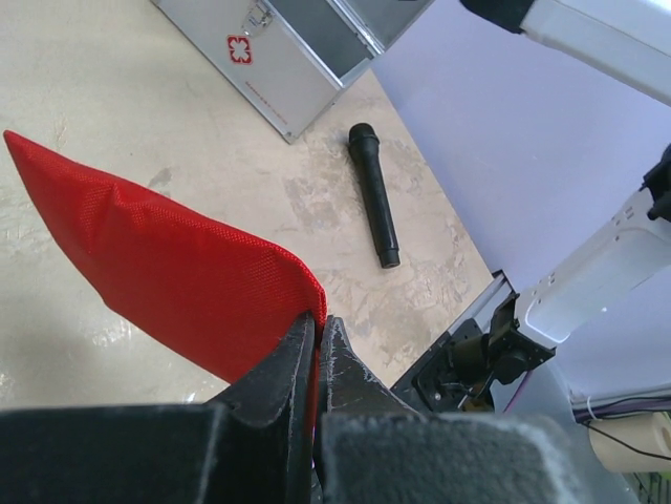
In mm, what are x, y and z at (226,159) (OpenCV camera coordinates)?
(-137, -114, 485)

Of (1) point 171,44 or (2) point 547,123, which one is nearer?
(1) point 171,44

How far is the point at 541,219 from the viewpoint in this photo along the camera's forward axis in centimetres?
74.3

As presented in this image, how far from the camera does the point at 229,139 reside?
0.501m

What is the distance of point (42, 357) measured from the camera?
296 millimetres

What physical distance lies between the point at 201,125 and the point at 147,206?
356 millimetres

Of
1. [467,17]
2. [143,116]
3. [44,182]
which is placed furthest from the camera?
[467,17]

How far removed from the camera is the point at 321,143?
61.8 cm

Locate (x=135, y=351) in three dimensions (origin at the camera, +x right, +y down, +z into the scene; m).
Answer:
(-0.172, 0.080, 0.338)

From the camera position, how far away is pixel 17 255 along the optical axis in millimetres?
311

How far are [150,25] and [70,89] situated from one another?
15.6 centimetres

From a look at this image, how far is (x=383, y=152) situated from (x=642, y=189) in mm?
422

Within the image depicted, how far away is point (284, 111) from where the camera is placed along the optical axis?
1.768 feet

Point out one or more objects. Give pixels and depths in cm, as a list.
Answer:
- red pouch [179, 264]: 16.7 cm

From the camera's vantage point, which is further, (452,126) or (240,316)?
(452,126)

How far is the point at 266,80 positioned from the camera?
0.519 metres

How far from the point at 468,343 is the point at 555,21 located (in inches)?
16.00

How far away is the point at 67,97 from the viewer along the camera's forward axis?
388 millimetres
